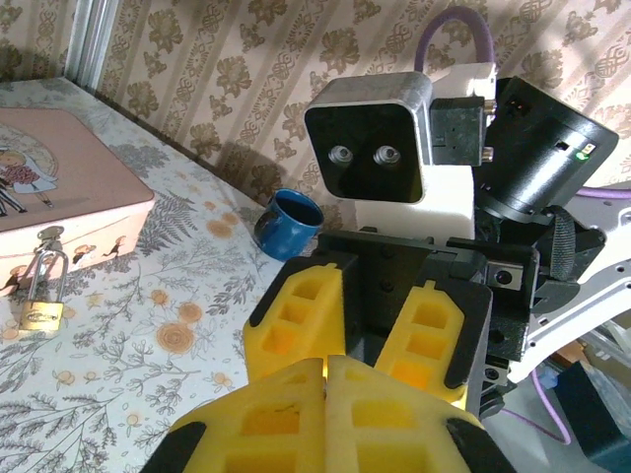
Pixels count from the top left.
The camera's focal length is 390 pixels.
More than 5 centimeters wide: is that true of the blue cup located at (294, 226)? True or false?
true
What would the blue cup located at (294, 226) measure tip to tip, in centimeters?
11.6 centimeters, roughly.
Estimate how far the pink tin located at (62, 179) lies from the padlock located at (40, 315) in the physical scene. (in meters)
Straight line: 0.134 meters.
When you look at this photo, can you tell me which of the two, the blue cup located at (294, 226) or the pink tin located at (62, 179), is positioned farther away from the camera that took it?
Probably the blue cup.
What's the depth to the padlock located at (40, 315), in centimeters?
About 33.8 centimeters from the camera.
